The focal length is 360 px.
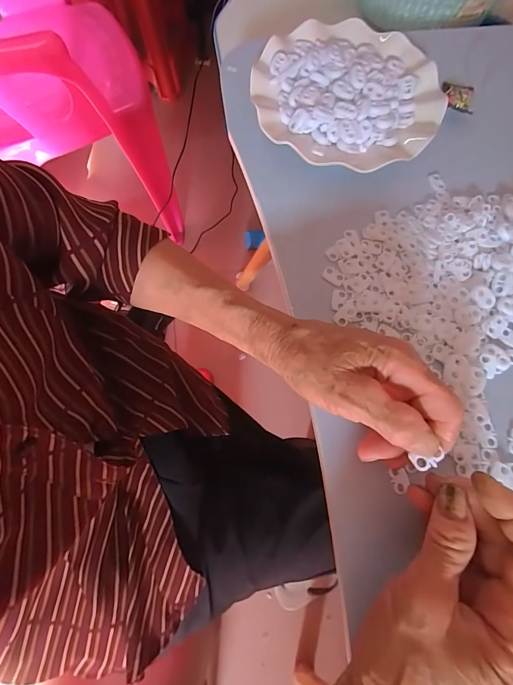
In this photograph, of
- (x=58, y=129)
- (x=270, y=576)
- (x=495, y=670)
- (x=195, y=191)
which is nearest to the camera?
(x=495, y=670)

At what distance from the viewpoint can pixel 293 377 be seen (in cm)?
21.8

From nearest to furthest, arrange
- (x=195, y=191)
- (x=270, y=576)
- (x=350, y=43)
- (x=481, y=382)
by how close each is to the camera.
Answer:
(x=481, y=382) → (x=350, y=43) → (x=270, y=576) → (x=195, y=191)

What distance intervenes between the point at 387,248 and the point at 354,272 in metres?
0.04

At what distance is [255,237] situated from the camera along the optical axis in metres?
1.05

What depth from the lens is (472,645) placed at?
7.02 inches

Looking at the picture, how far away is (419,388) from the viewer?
204 millimetres

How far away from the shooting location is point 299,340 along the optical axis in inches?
8.61

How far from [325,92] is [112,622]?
0.50 m

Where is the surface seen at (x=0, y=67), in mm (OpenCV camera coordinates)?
(-385, -415, 487)

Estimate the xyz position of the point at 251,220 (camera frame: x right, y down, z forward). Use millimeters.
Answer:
(-14, -367, 1006)

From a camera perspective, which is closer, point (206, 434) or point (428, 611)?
point (428, 611)

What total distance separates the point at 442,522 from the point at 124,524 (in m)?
0.28

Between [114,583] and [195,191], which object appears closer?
[114,583]

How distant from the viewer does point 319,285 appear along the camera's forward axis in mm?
288

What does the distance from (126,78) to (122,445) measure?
960 millimetres

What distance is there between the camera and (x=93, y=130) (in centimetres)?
66.9

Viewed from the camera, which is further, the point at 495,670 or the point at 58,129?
the point at 58,129

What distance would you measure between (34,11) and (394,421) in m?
1.25

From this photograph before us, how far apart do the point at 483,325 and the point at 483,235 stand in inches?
3.10

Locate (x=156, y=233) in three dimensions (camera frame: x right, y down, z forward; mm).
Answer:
(-87, -98, 303)

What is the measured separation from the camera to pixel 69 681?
1.954ft

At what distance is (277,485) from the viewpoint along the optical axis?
15.81 inches
